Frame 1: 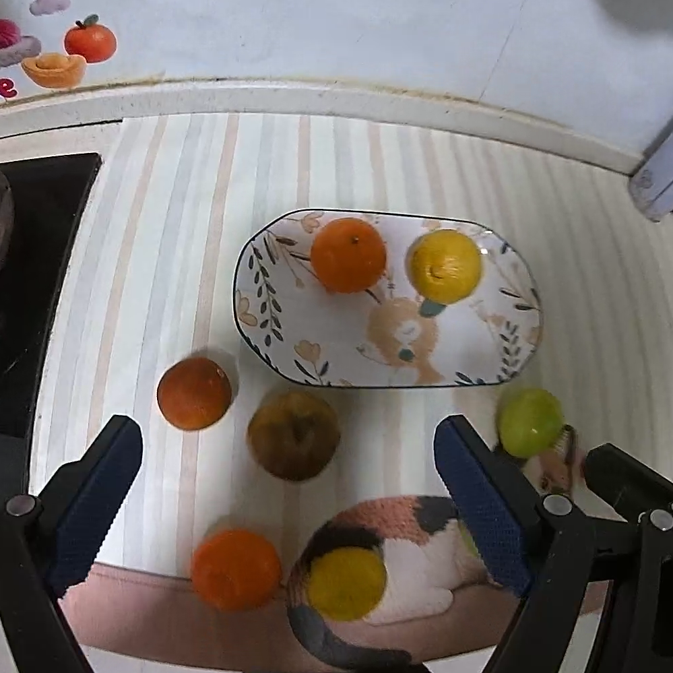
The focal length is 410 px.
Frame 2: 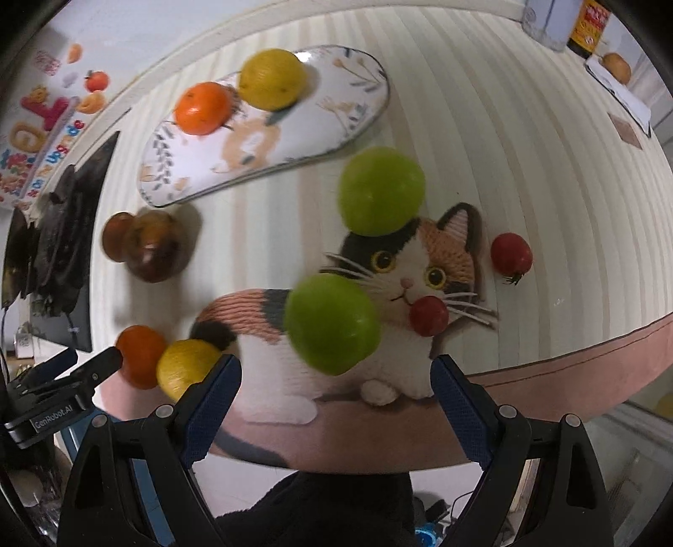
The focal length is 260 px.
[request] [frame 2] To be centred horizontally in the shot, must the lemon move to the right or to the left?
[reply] Right
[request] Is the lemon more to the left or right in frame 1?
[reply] Right
